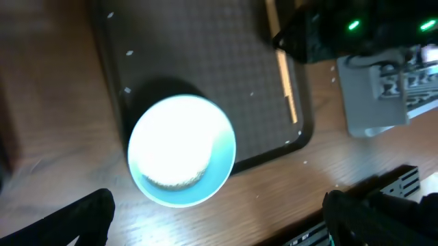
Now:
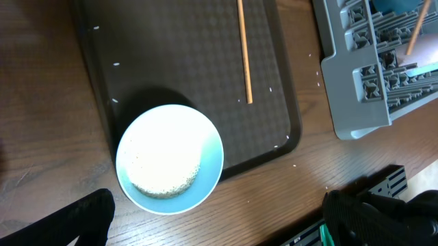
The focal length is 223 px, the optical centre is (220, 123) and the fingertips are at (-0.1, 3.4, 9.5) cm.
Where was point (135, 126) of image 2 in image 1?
[147, 116]
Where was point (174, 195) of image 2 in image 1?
[183, 188]
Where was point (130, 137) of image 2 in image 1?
[142, 127]
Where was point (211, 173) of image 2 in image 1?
[221, 166]
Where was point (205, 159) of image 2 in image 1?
[216, 153]
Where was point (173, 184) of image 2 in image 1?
[183, 177]
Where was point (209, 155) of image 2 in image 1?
[220, 149]
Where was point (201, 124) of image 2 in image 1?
[213, 117]
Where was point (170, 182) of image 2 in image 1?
[181, 175]
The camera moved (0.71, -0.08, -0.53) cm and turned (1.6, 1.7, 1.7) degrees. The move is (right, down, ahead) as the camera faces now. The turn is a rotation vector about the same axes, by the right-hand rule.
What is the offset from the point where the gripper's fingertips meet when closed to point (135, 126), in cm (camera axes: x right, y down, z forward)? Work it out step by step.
In image 1: (147, 116)
Lens distortion: small
Corrected for the turn = (147, 116) rotated by (-1.6, -1.7, -1.7) degrees = (140, 124)
Parallax in x = 140 - 135 = 5 px, too small to triangulate
Depth by eye ≈ 22.7 cm
Right of the camera = (x - centre x) · depth / focal length = (135 - 220) · 22.7 / 223 = -8.7 cm
Down from the camera = (y - centre y) · depth / focal length = (126 - 123) · 22.7 / 223 = 0.3 cm
From the fingertips = (right, down, depth) - fingertips = (-8.7, 0.3, 22.7) - (-0.1, 3.4, 9.5) = (-8.6, -3.1, 13.2) cm
Is that point where the fingertips would close? no
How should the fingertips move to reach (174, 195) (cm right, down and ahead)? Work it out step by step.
In image 1: (183, 188)
Lens distortion: small
Corrected for the turn = (183, 188) rotated by (-1.6, -1.7, -1.7) degrees = (178, 196)
Parallax in x = 178 - 174 = 4 px, too small to triangulate
Depth by eye ≈ 26.9 cm
Right of the camera ≈ -5.7 cm
Down from the camera ≈ 8.8 cm
From the fingertips = (right, down, depth) - fingertips = (-5.7, 8.8, 26.9) - (-0.1, 3.4, 9.5) = (-5.6, 5.4, 17.4) cm
Is that point where the fingertips would close? no
